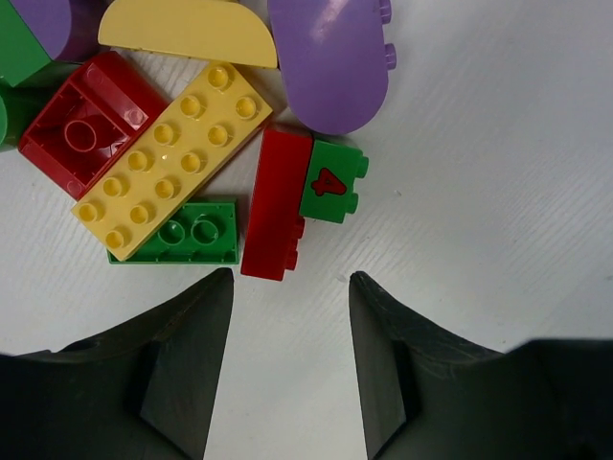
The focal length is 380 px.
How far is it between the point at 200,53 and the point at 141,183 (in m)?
0.061

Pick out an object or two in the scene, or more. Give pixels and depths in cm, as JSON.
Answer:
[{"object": "long yellow brick", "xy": [173, 158], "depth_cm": 16.0}, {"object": "small green brick", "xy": [332, 185], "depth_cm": 15.2}, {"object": "red brick", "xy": [276, 201], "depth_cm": 15.6}]

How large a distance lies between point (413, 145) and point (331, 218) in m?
0.055

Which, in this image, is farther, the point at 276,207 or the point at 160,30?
the point at 276,207

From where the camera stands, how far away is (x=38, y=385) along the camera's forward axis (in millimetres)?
47

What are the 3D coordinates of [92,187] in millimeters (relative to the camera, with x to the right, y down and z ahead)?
(-91, -21, 160)

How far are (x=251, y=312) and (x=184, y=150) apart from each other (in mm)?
95

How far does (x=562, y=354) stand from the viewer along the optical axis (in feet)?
0.109

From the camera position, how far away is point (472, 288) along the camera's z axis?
20.5cm

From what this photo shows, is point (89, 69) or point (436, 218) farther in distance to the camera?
point (436, 218)

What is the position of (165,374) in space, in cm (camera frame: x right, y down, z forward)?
(-3.0, 3.0, 8.0)

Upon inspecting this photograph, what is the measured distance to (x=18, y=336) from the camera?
0.212 m

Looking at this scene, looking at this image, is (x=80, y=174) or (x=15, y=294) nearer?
(x=80, y=174)

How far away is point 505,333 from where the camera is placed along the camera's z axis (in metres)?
0.216

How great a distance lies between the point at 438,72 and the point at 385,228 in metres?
0.075

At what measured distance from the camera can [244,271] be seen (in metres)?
0.171

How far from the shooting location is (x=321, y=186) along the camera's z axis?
0.152 m

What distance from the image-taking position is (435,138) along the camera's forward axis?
0.570ft
